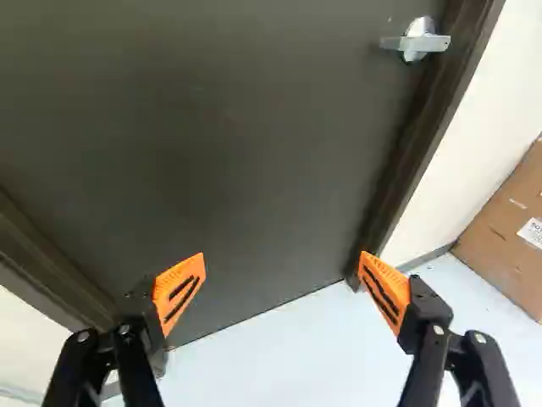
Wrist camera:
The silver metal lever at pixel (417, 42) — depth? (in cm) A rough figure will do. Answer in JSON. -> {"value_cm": 37}
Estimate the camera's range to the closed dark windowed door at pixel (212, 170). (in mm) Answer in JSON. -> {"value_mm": 422}
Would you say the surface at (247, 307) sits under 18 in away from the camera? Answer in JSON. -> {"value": false}
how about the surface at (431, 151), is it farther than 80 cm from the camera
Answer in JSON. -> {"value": false}
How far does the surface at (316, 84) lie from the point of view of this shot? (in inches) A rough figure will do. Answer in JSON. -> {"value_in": 16}
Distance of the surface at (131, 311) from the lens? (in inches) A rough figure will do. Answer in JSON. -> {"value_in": 4}
